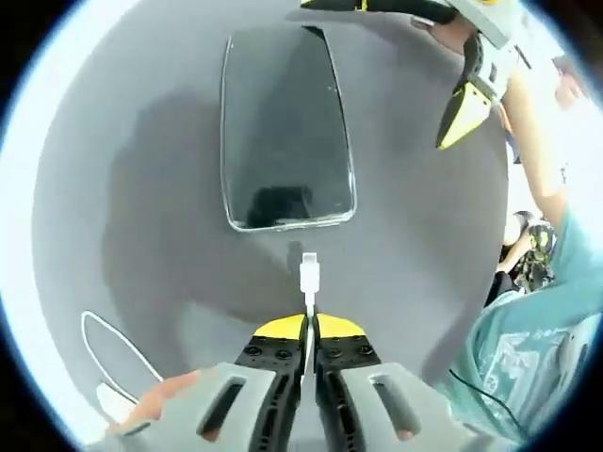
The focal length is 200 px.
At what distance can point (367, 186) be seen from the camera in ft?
0.400

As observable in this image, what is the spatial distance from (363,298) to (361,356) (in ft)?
0.219

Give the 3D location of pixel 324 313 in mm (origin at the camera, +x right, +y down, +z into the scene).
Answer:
(12, 57, 124)

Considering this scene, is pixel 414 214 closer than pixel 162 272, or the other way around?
pixel 162 272

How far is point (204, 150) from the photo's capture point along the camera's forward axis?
0.348ft

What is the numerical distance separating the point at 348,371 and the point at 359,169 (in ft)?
0.363

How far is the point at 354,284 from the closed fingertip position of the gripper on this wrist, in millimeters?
37

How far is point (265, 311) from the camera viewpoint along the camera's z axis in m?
0.118

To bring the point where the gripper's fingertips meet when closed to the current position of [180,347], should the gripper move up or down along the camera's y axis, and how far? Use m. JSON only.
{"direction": "down", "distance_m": 0.043}

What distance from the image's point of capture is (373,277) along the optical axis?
0.417 feet

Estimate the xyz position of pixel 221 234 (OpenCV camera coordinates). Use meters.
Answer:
(-0.051, 0.005, 0.111)

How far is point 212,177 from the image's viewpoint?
4.25 inches

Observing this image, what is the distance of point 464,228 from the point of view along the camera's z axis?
0.139m

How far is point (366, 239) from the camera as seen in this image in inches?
4.89

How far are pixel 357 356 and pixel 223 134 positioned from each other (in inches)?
5.25

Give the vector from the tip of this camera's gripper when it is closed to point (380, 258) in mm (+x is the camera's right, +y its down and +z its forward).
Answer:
(52, -29, 2)

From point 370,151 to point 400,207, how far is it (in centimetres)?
4.4

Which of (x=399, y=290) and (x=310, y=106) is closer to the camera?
(x=310, y=106)

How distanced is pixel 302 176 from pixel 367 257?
0.066m

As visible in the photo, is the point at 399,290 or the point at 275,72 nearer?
the point at 275,72

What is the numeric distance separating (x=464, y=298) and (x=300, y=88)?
238mm

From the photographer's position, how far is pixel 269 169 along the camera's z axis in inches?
4.28

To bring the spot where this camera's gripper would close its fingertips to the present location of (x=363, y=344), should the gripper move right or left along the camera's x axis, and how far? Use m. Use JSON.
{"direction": "right", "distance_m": 0.027}

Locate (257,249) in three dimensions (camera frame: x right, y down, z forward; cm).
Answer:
(-2.9, 1.3, 11.5)

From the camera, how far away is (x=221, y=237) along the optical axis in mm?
112
